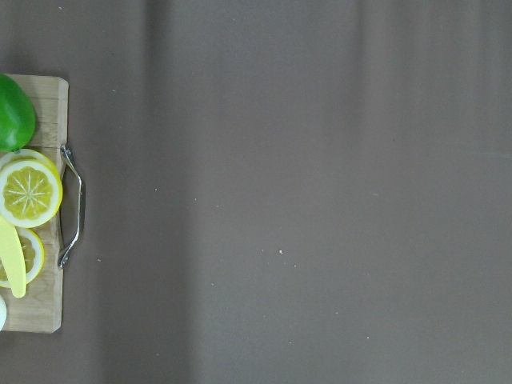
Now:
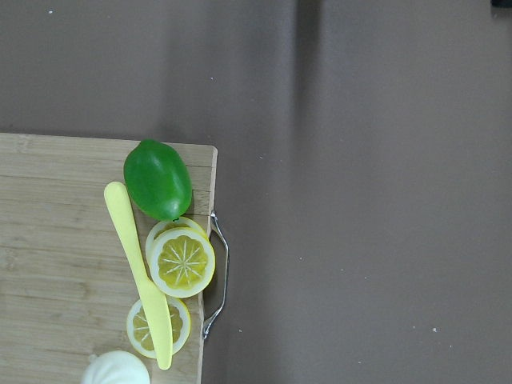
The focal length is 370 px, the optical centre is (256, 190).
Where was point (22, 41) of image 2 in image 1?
out of view
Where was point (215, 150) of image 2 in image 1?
[64, 82]
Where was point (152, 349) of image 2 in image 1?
[6, 279]
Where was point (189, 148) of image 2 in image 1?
[35, 80]
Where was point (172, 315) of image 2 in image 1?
[24, 246]
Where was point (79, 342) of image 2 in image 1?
out of view
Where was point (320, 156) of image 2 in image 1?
[173, 89]
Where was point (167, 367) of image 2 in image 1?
[22, 295]
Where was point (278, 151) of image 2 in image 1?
[131, 84]
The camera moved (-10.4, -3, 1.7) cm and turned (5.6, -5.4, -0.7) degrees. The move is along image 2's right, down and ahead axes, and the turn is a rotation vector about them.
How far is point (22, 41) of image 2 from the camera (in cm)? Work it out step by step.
Same point in image 1: out of view, so can't triangulate
Depth ≈ 37.6 cm
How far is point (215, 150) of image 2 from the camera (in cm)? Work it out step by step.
Same point in image 1: (64, 82)
Lens distortion: small
With the camera's turn undone = (64, 82) rotated by (-5.6, 5.4, 0.7) degrees = (111, 122)
Shift in x = 111 - 215 = -104 px
Pixels from centre = 111 - 256 = -145 px
Depth = (focal length * move right - pixels from centre * move ahead) / shift = (370 * (-10.4) - (-145) * 1.7) / (-104) = (-3848 - (-246.5)) / (-104) = -3601.5 / (-104) = 34.6 cm
